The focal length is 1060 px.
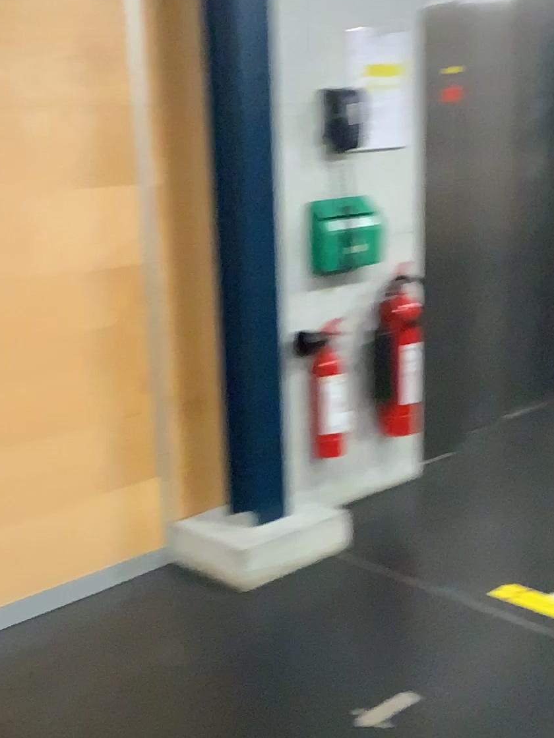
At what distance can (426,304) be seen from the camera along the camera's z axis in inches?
167

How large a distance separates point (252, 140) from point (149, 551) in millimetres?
1452

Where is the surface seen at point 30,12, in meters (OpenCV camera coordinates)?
(-0.71, -1.02, 3.05)

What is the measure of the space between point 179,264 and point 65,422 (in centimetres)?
63

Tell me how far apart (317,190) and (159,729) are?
6.67ft

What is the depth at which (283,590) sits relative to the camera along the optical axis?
3455 mm

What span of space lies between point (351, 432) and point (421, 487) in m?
0.38

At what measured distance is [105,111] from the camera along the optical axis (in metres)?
3.33

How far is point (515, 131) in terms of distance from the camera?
14.8ft

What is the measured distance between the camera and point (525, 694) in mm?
2766

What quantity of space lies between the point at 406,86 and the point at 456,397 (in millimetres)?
1298

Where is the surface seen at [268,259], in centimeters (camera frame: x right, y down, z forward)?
(-3, -38, 367)

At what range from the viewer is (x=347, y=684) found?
283 centimetres

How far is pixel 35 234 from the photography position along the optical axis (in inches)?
125

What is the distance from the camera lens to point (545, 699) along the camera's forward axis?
8.98 feet

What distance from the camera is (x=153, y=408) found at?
355 centimetres

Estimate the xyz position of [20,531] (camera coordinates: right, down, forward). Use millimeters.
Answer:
(-804, 511, 3282)
